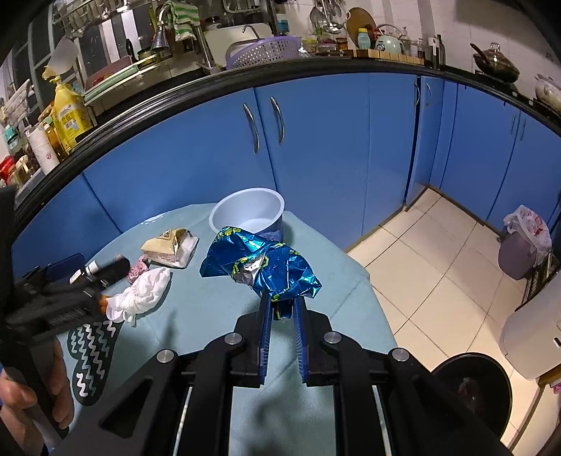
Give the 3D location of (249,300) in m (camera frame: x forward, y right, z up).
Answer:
(0.215, -0.031, -0.073)

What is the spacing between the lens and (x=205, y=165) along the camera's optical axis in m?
0.42

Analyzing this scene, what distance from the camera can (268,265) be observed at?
0.399 feet

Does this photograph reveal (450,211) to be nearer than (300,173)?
No

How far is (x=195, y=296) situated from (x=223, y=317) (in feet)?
0.16

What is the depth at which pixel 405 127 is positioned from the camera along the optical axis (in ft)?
2.42

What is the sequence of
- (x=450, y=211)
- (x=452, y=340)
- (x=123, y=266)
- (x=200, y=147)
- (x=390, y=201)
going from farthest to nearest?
(x=450, y=211) → (x=390, y=201) → (x=452, y=340) → (x=200, y=147) → (x=123, y=266)

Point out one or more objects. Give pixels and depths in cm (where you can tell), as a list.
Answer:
- black round bin (472, 388)
- bench (336, 269): 22.5 cm
- crumpled blue foil wrapper (260, 264): 12.3 cm

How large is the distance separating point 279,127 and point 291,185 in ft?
0.54

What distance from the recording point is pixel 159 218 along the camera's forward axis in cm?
36.9

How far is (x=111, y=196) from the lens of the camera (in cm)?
33.0

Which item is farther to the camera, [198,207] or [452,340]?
[452,340]

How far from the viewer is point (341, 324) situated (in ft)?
0.59

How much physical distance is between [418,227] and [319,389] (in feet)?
3.69

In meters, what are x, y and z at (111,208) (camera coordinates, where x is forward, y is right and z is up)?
(0.341, -0.331, 0.043)

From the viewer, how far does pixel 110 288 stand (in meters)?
0.26

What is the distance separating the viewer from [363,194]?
2.637 feet

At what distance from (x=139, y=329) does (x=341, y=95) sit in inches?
25.58
